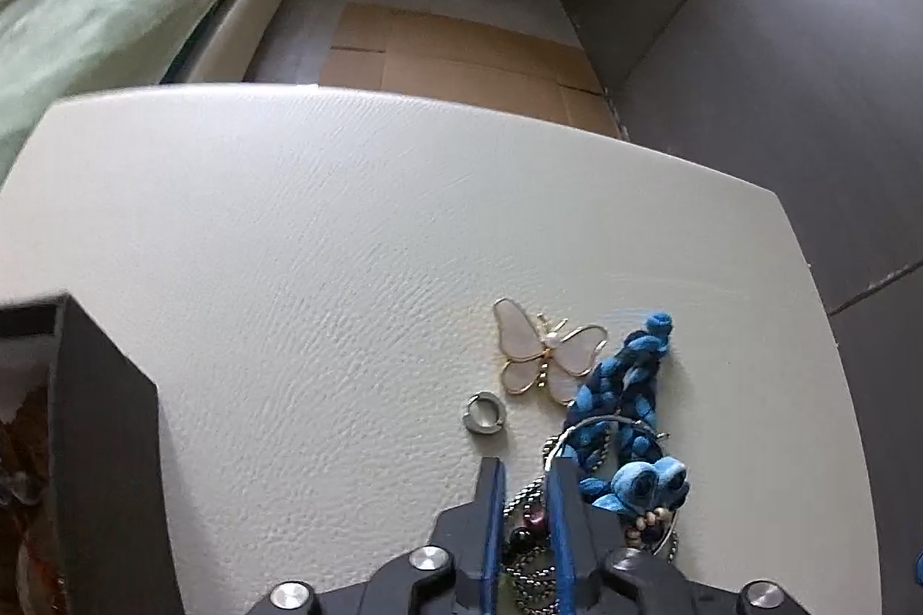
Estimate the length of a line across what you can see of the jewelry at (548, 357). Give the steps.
Physical size ≈ 3.2 cm
Edge pixels: (499, 343), (589, 370)
Size in the image = √((589 - 499)² + (370 - 343)²) = 94 px
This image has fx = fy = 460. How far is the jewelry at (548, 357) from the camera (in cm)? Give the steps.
Distance = focal length · physical size / size in the image = 460 · 3.2 / 94 = 15.7 cm
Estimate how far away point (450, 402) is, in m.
0.133
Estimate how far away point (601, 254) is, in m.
0.178
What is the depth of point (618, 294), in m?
0.174
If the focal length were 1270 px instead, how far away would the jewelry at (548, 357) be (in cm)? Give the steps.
Distance = focal length · physical size / size in the image = 1270 · 3.2 / 94 = 43.2 cm
